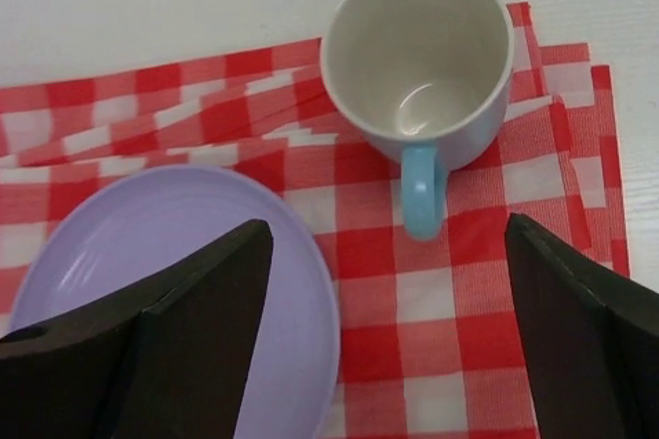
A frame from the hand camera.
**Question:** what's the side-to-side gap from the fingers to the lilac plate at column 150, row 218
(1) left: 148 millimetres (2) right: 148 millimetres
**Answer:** (1)

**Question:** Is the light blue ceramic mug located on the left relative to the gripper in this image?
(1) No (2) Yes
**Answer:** (1)

